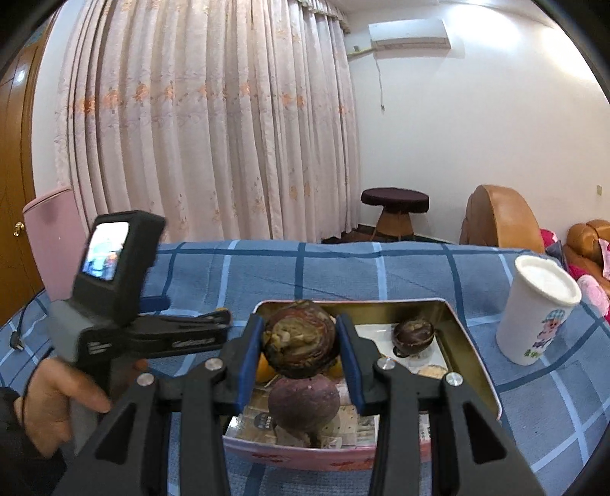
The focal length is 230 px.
gripper aperture needed for the dark brown wrinkled fruit @ (x=299, y=347)? In inches, please. Format: JSON
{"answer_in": 1.4}
